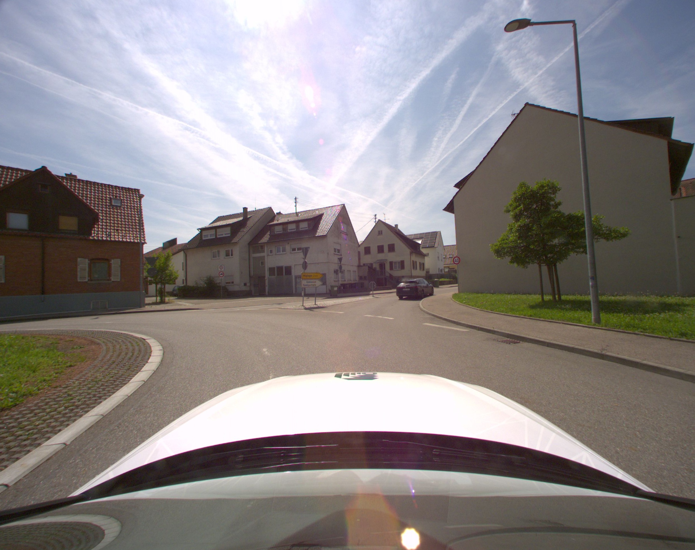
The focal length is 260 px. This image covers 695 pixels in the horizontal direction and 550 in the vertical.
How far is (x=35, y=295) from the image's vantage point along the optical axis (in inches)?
608

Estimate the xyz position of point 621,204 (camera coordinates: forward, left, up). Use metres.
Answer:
(12.95, -13.38, 3.40)

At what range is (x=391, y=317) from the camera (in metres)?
10.5

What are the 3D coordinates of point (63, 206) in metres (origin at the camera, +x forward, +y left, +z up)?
(16.56, 18.39, 4.22)

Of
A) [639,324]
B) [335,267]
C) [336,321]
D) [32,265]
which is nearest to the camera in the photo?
[639,324]

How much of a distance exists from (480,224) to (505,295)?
5874mm

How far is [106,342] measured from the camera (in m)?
6.28

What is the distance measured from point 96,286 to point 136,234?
4.35 m

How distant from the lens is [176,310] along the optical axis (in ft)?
53.0

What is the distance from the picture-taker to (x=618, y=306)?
8277 millimetres

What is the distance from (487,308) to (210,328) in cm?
1016

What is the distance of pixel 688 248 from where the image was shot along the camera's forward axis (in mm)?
11362

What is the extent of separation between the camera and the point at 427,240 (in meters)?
49.7

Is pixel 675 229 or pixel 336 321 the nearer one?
pixel 336 321

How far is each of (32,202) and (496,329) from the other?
25.4m

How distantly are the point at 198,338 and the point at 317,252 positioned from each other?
72.0 ft

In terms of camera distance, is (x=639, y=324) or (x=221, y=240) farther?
(x=221, y=240)

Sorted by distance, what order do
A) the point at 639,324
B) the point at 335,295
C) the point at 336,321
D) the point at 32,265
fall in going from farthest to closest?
the point at 335,295 > the point at 32,265 > the point at 336,321 > the point at 639,324

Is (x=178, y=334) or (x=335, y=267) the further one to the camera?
(x=335, y=267)

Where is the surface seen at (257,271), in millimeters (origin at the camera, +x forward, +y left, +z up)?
(31724, 11621, 231)

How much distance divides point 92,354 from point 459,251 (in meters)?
19.4

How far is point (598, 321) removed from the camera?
6687 millimetres

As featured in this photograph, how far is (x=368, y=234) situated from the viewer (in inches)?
1609
